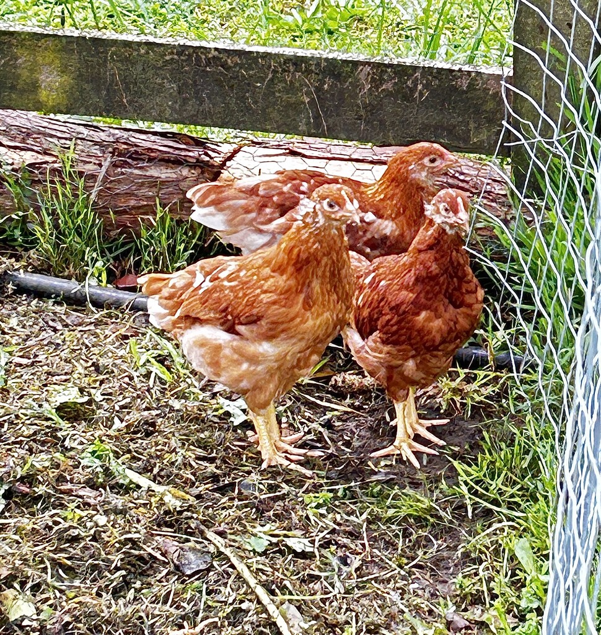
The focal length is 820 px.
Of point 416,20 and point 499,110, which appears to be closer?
point 499,110

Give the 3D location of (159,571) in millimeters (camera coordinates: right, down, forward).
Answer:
(-381, 686, 2223)

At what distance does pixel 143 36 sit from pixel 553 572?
221cm

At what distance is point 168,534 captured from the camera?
7.61 feet

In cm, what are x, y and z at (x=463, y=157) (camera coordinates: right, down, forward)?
(63, -62, 317)

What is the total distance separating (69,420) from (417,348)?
1169 millimetres

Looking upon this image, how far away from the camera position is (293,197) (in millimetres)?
2801

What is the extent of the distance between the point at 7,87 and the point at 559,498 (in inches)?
93.6

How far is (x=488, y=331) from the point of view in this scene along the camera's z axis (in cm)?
295

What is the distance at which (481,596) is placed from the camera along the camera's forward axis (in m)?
2.16

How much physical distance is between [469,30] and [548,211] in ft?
4.28

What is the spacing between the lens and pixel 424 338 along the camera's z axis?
2.45 meters

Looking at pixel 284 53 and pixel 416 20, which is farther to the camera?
pixel 416 20

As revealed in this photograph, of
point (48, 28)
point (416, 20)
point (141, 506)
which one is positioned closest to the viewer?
point (141, 506)

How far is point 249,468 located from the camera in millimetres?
2578

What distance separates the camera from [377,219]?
2875mm

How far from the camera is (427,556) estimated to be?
2.28 metres

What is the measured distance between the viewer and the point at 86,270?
3.28 meters

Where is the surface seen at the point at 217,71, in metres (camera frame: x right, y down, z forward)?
(-0.28, -0.82, 2.75)

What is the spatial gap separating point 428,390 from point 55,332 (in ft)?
4.59

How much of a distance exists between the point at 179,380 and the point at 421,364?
0.88 metres

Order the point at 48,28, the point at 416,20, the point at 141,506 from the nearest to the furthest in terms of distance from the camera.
the point at 141,506 < the point at 48,28 < the point at 416,20

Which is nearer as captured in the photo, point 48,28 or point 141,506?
point 141,506
